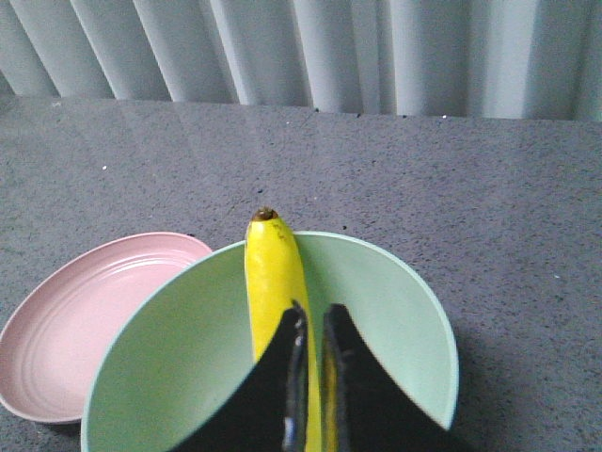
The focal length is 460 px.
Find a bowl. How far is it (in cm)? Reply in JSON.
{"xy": [181, 357], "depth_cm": 31.1}
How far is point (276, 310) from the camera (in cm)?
29.0
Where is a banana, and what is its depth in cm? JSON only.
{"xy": [275, 275], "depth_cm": 29.2}
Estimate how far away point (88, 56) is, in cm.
85.8
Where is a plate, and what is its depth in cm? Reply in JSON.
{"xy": [57, 336], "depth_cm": 41.8}
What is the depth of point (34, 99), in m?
1.00
